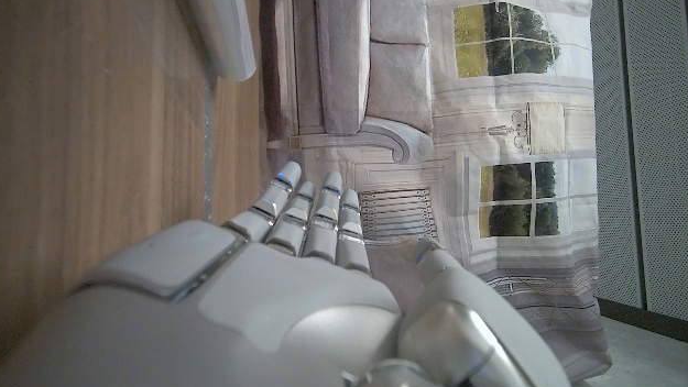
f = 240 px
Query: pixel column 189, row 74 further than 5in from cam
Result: yes
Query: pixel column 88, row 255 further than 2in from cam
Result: yes
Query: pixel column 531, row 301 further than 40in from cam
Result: no
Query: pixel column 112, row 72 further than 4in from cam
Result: yes
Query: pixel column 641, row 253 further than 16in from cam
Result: yes
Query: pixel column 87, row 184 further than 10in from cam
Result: no
